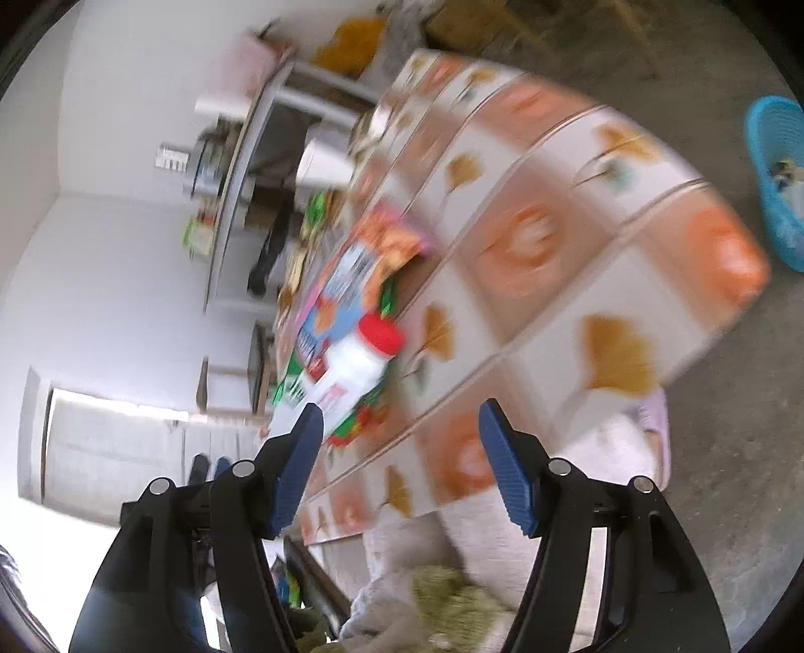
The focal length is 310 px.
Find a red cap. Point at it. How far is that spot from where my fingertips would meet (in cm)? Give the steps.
Where the fingertips would meet: pixel (401, 417), depth ~ 12.9 cm
Red cap: pixel (378, 332), depth ~ 23.3 cm
Ahead = object depth - fingertip depth = 23.3 - 12.9 = 10.4 cm
Right of the fingertips ~ -1.7 cm
Down from the fingertips ~ -3.7 cm
Total distance = sqrt(ahead**2 + right**2 + down**2) = sqrt(10.4**2 + (-1.7)**2 + (-3.7)**2) = 11.2 cm
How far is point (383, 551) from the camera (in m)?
0.288
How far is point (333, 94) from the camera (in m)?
1.243
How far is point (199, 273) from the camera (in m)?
1.990
